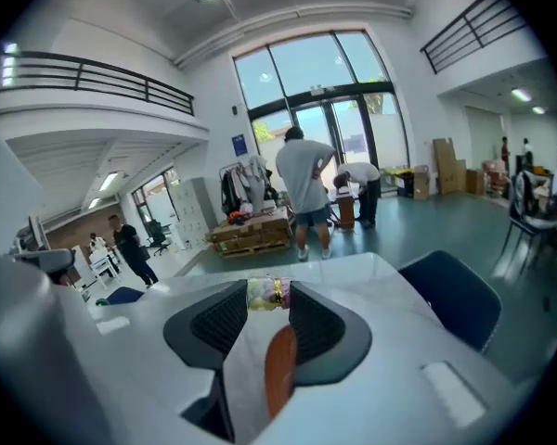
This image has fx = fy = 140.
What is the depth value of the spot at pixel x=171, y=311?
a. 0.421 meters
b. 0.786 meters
a.
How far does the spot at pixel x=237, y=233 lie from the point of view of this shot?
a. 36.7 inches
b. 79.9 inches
b.
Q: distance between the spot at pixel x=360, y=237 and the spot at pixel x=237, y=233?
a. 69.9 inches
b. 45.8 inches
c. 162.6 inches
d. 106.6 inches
a.
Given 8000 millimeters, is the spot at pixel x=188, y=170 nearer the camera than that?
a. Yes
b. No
a.
